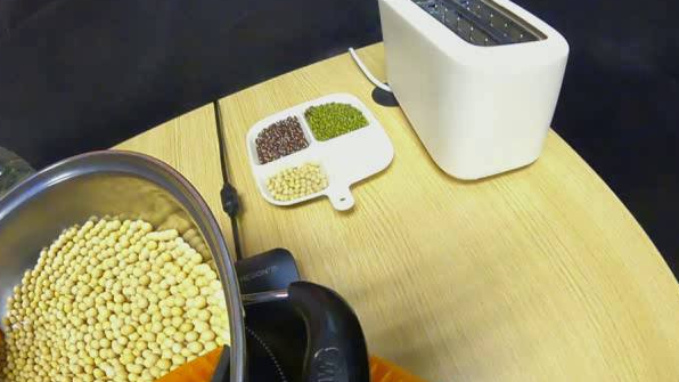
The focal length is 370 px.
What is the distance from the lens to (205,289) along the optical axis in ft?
0.540

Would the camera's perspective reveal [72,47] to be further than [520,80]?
Yes

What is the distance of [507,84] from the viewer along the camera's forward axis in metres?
0.243

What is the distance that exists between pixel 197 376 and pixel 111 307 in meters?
0.095

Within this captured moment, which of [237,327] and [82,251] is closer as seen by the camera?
[237,327]

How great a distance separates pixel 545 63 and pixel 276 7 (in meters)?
0.410

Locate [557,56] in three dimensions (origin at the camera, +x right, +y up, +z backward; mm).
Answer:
(172, 113, -226)

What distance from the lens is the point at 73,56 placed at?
0.380m

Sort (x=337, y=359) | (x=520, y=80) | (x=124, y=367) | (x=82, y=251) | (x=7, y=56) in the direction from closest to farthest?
(x=337, y=359), (x=124, y=367), (x=82, y=251), (x=520, y=80), (x=7, y=56)

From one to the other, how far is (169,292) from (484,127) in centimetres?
25.8

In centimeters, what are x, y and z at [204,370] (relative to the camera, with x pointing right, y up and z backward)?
(-4.7, -7.5, -11.2)

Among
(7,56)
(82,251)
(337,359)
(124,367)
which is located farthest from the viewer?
(7,56)

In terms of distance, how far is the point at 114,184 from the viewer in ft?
0.587

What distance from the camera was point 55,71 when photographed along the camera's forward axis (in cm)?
37.7

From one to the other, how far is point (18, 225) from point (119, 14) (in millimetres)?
382

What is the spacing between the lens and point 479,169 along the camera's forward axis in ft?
1.007

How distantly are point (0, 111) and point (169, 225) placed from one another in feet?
1.535

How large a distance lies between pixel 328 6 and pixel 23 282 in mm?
573

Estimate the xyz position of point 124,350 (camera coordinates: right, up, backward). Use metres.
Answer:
(-0.106, -0.095, -0.146)

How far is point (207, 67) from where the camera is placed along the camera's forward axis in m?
0.498

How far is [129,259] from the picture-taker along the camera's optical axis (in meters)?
0.181

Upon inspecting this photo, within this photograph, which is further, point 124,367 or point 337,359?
point 124,367

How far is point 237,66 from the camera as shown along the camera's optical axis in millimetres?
519
